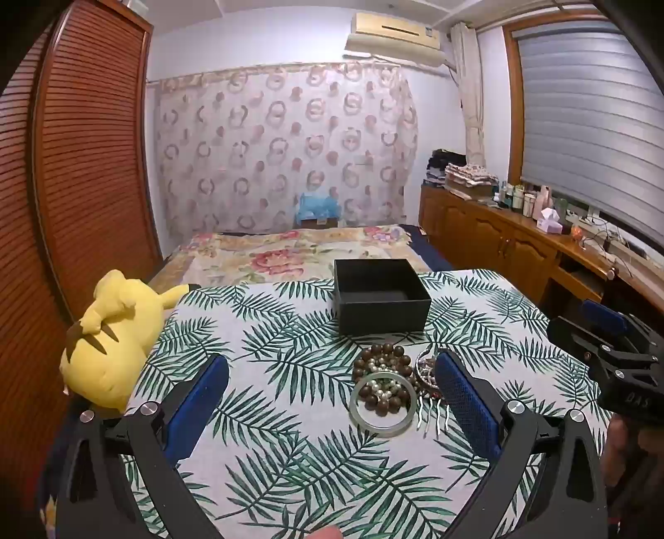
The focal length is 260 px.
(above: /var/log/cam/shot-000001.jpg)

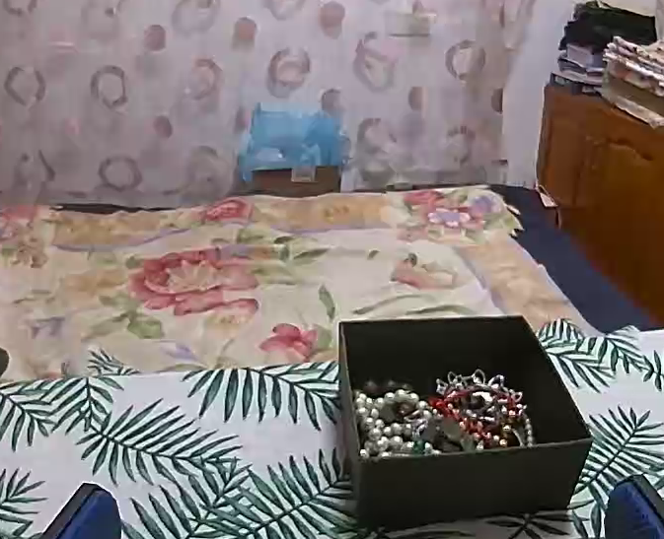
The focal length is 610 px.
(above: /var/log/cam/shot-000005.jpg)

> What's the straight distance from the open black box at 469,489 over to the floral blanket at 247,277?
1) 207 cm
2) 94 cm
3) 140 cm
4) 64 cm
2) 94 cm
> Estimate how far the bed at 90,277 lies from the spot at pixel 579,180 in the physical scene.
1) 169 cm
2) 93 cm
1) 169 cm
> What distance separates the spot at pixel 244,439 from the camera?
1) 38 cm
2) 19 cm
1) 38 cm
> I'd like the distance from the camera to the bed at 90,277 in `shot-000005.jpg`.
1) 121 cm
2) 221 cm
1) 121 cm
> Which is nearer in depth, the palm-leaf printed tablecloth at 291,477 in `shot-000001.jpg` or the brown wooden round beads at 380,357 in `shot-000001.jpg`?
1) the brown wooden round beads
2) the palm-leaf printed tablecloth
2) the palm-leaf printed tablecloth
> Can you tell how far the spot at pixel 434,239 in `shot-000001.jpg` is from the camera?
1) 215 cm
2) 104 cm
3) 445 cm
1) 215 cm
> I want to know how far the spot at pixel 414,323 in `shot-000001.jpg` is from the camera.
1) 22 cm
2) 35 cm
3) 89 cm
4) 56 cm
2) 35 cm
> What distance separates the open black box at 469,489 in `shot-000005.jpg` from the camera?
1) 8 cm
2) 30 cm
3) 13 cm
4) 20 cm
2) 30 cm
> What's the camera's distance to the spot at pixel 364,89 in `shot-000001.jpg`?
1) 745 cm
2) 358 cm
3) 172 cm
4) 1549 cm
3) 172 cm
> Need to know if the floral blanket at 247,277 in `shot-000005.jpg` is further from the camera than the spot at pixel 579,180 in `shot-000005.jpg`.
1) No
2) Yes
1) No
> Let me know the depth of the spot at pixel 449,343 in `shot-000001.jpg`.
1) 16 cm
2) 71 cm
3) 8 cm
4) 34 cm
4) 34 cm
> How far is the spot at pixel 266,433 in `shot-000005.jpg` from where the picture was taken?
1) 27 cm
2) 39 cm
2) 39 cm
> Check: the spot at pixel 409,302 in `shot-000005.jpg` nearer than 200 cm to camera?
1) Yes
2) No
1) Yes
